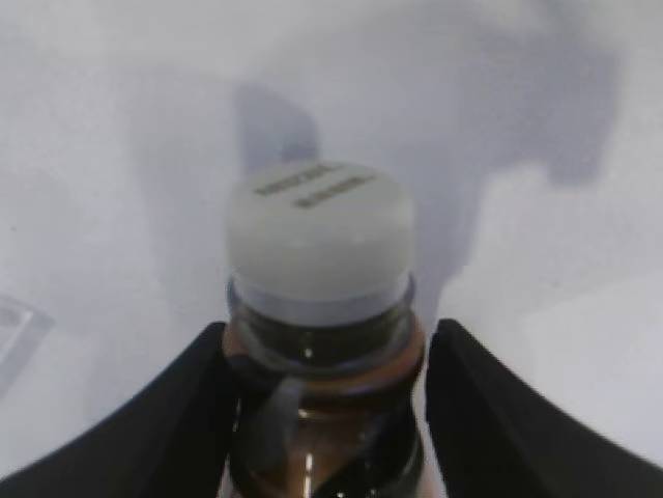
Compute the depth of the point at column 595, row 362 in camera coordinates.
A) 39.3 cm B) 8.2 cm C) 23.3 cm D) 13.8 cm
D) 13.8 cm
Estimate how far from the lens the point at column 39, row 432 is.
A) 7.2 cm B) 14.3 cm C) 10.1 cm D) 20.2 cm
B) 14.3 cm
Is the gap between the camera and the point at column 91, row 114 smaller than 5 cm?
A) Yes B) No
B) No
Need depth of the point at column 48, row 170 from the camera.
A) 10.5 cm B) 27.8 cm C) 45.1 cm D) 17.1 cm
A) 10.5 cm
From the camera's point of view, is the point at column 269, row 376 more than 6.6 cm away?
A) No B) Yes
B) Yes
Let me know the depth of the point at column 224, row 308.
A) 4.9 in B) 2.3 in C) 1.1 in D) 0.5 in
A) 4.9 in
